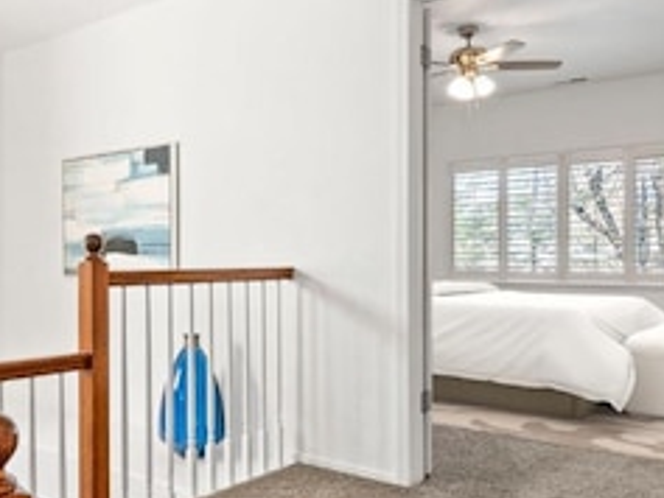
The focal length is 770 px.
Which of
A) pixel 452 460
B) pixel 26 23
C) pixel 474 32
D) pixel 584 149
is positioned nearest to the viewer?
pixel 452 460

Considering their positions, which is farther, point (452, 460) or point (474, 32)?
point (474, 32)

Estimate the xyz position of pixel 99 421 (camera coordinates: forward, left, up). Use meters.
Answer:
(2.40, 0.77, -0.56)

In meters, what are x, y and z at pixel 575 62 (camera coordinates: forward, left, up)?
(6.15, -1.77, 1.40)

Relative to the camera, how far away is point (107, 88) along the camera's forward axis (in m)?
4.14

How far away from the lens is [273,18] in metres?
3.46

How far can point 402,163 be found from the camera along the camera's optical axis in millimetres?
3056

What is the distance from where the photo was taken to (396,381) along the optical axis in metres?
3.06

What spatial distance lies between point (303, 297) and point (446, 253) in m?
4.62

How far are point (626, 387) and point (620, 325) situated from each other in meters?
0.47

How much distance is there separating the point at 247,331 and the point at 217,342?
15.1 inches

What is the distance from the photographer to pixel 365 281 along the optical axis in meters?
3.16

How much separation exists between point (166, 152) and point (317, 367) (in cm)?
137

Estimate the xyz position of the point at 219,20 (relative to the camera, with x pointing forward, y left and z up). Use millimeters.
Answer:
(3647, 559, 1092)

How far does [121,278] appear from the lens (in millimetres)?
2544

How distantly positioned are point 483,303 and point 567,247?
2656 millimetres

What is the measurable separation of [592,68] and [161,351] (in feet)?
14.0

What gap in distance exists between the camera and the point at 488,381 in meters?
4.60

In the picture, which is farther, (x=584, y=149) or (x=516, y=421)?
(x=584, y=149)

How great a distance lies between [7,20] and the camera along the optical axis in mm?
4105

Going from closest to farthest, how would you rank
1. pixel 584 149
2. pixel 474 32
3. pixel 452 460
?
1. pixel 452 460
2. pixel 474 32
3. pixel 584 149

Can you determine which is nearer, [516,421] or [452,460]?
[452,460]

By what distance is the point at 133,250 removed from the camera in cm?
402
